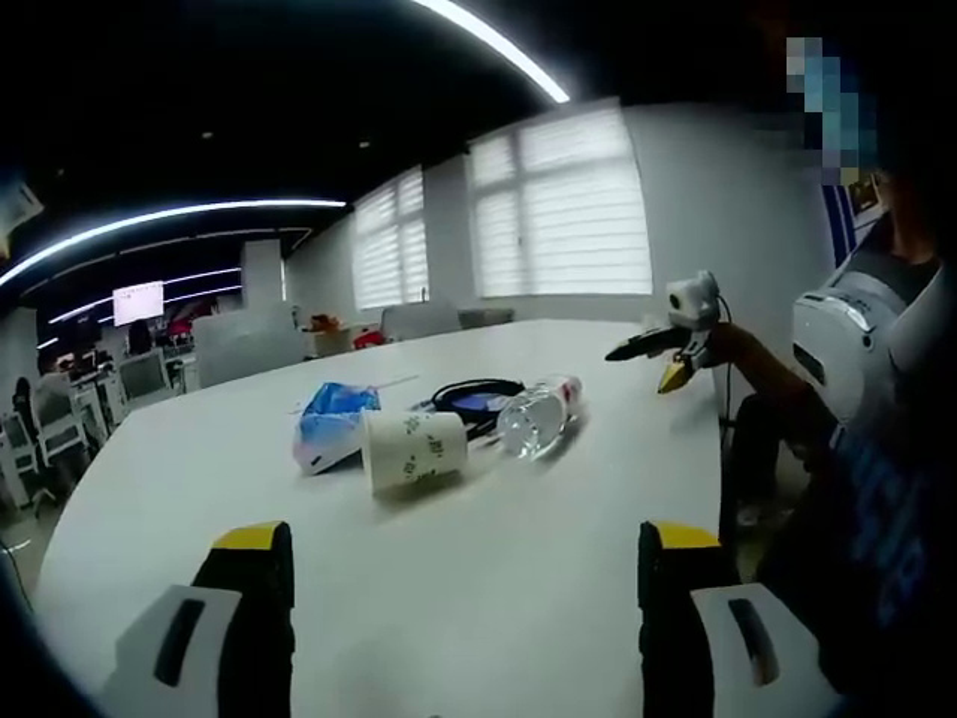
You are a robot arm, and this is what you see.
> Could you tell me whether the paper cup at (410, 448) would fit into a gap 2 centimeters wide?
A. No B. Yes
A. No
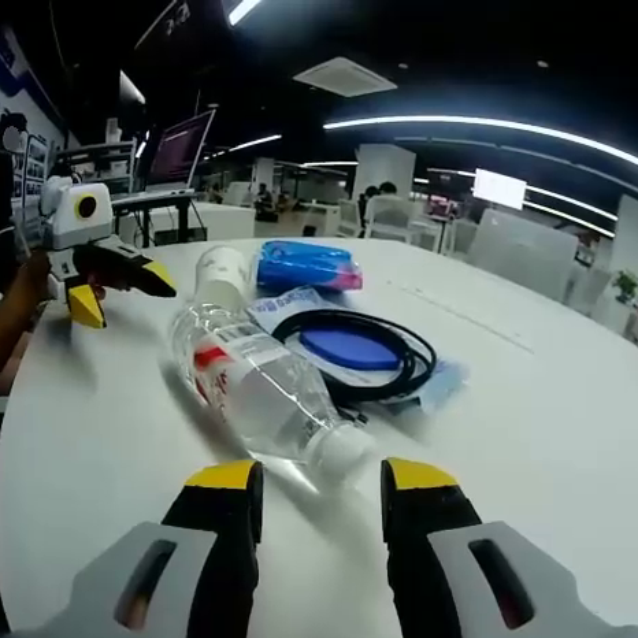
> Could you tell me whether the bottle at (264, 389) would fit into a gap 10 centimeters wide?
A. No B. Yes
B. Yes
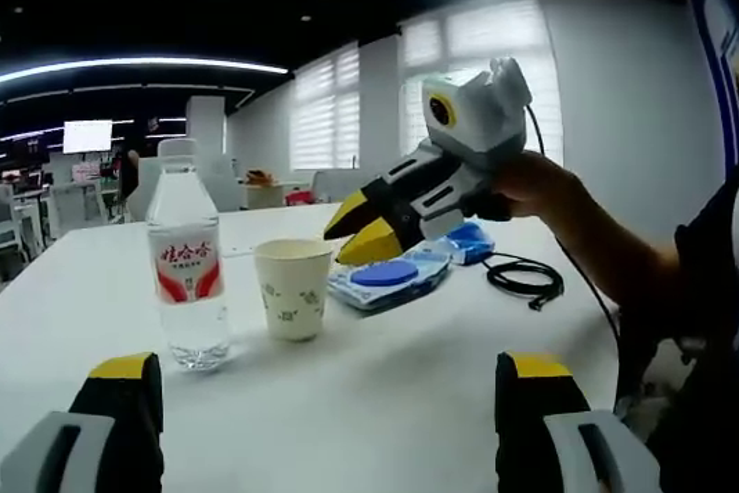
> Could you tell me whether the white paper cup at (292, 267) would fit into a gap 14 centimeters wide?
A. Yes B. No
A. Yes
